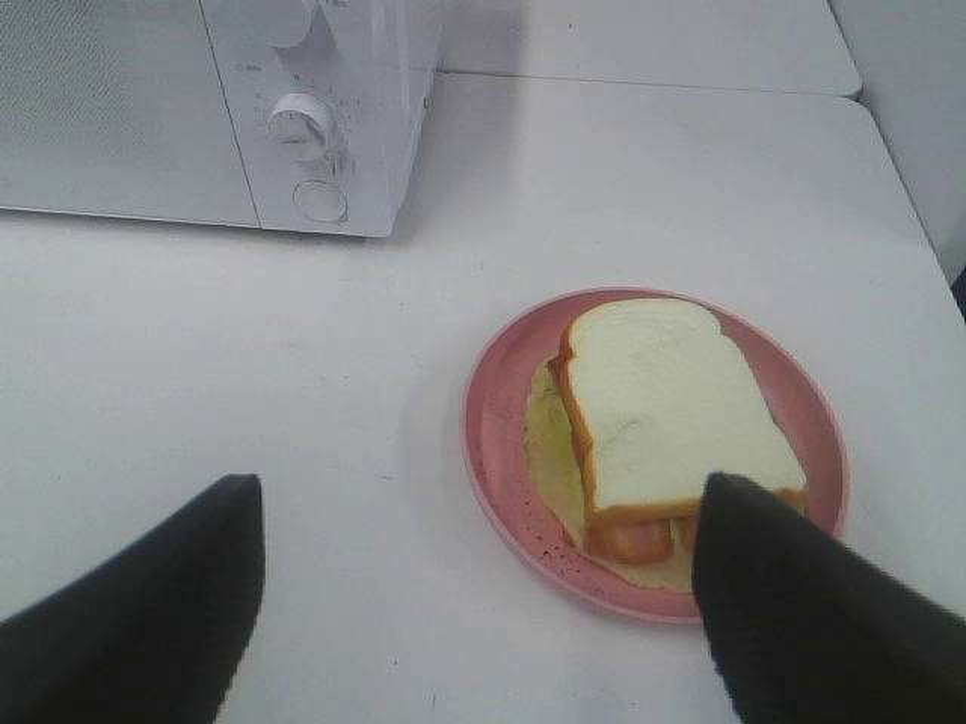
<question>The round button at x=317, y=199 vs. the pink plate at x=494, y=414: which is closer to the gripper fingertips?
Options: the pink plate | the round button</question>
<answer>the pink plate</answer>
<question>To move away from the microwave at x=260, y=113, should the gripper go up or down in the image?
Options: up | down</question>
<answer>down</answer>
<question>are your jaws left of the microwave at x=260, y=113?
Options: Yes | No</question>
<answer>No</answer>
